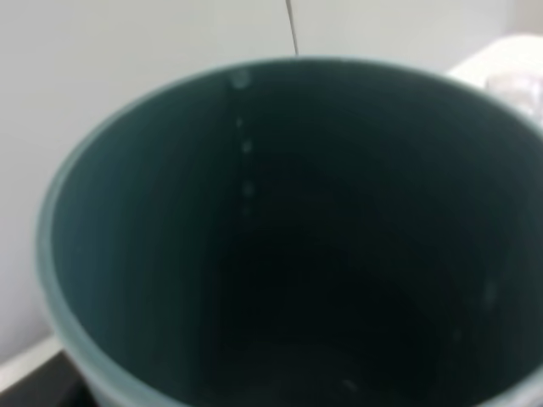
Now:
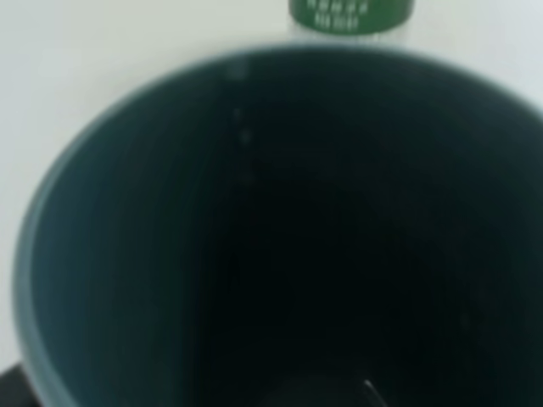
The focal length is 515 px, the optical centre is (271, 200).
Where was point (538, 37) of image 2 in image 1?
out of view
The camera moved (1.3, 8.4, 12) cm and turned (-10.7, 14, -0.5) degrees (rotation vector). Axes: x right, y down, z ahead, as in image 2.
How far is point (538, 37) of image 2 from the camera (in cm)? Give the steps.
Match in image 1: out of view, so can't triangulate
Depth ≈ 25.5 cm
